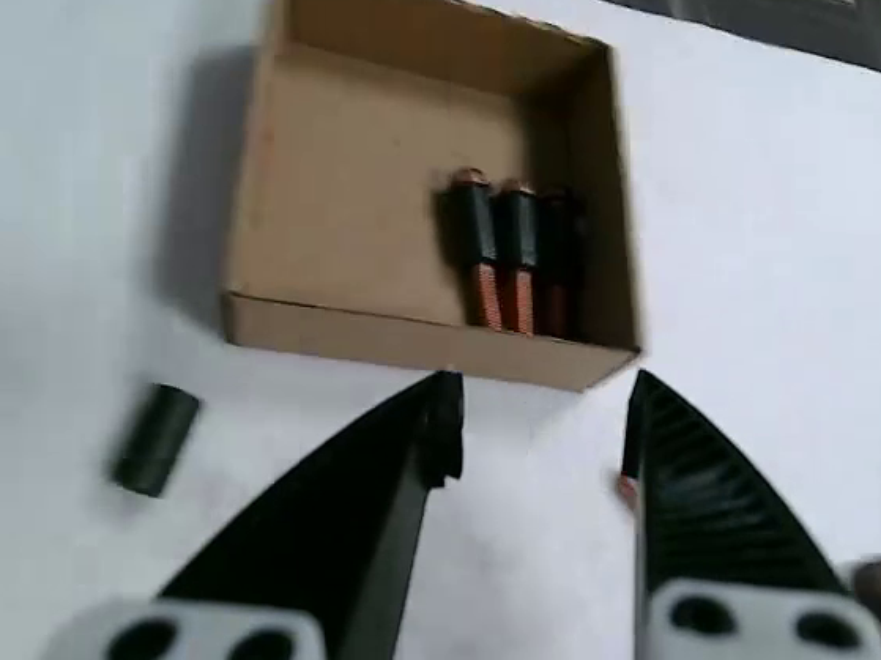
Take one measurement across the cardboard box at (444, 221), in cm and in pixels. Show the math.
True span ~ 16.6 cm
Opposite edges: (425, 368), (474, 7)
Span in the image = sqrt((474 - 425)**2 + (368 - 7)**2) = 364 px
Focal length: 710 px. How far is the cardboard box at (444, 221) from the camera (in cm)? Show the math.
Distance from the camera = focal length * true span / span in the image = 710 * 16.6 / 364 = 32.4 cm
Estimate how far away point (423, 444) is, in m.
0.115
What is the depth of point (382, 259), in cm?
31.4
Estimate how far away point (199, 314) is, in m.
0.285
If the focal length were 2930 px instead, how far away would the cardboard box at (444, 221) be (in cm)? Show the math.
Distance from the camera = focal length * true span / span in the image = 2930 * 16.6 / 364 = 133.6 cm
